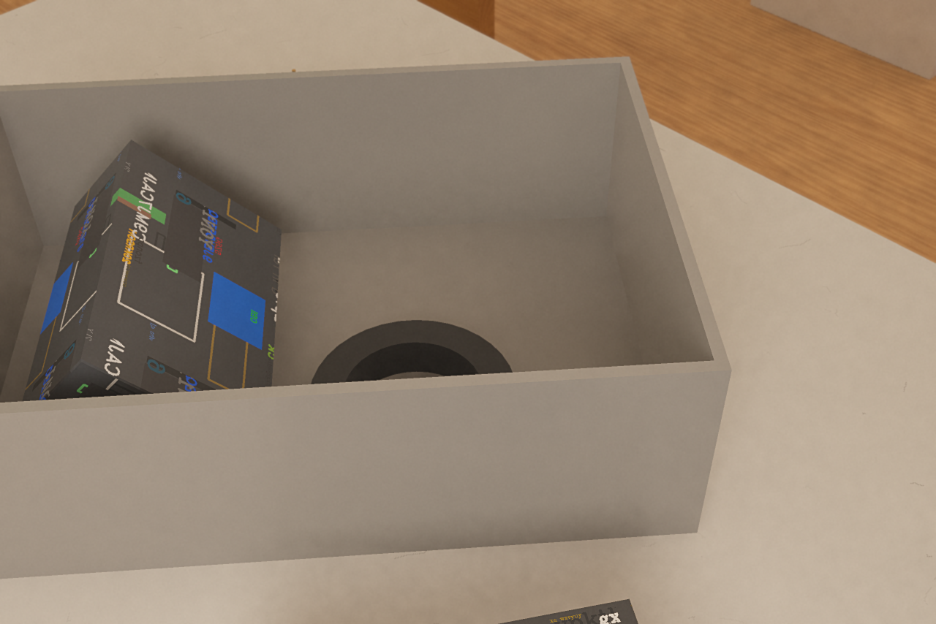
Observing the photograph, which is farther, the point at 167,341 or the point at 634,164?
the point at 634,164

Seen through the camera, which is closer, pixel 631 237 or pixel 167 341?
pixel 167 341

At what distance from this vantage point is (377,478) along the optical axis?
21.69 inches

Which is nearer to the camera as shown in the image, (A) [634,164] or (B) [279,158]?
(A) [634,164]

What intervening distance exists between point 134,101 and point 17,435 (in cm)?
25.4

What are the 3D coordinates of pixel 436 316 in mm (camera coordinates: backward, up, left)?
(-712, -3, 19)

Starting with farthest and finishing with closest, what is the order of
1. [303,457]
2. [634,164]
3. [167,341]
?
[634,164], [167,341], [303,457]

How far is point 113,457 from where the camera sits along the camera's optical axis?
1.727ft

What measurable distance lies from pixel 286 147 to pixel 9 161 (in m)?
0.164

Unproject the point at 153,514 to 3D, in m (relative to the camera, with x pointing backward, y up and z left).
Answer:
(-0.556, -0.095, 0.149)

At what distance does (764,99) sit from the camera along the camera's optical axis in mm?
2354

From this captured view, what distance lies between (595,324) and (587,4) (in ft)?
6.751

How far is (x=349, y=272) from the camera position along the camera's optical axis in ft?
2.433

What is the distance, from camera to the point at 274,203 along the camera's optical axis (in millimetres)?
753

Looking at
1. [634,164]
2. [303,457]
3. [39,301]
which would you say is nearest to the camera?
[303,457]

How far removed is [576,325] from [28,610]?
33.8 centimetres

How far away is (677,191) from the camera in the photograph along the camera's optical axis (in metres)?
0.804

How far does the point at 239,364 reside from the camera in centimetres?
60.4

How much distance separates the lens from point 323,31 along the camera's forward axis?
96.2cm

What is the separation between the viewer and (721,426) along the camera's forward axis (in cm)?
65.1

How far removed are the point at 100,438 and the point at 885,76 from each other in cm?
221.7

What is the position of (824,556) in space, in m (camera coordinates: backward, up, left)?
(-0.589, -0.122, -0.178)

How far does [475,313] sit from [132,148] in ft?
0.721
